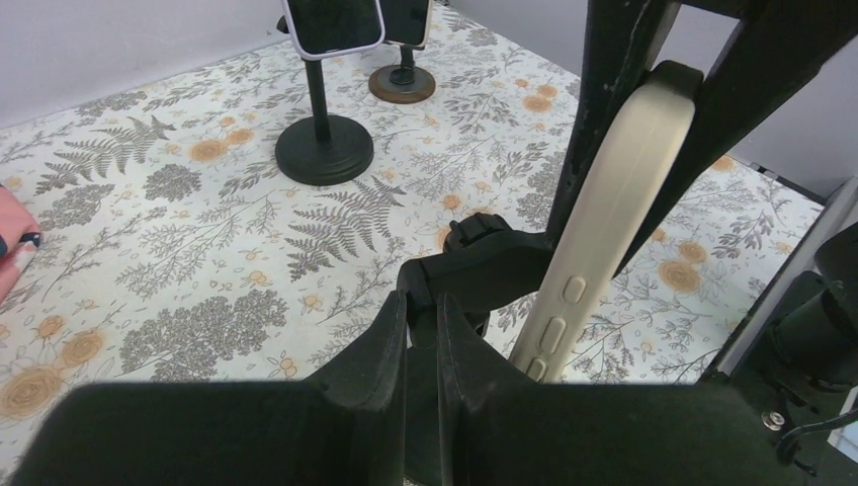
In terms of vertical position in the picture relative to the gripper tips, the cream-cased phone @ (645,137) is further up.
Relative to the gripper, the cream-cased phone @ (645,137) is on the right.
